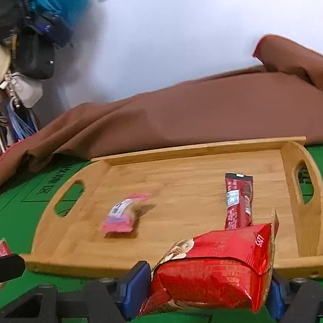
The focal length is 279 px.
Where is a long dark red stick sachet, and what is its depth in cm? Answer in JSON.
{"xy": [239, 201], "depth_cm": 30.8}
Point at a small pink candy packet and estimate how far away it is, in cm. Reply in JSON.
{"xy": [124, 217], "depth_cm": 31.5}
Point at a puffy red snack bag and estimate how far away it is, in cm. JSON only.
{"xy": [211, 271], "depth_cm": 11.2}
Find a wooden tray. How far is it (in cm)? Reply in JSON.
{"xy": [157, 235], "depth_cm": 31.6}
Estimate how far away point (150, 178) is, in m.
0.421
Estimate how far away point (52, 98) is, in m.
1.106
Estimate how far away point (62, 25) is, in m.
0.655
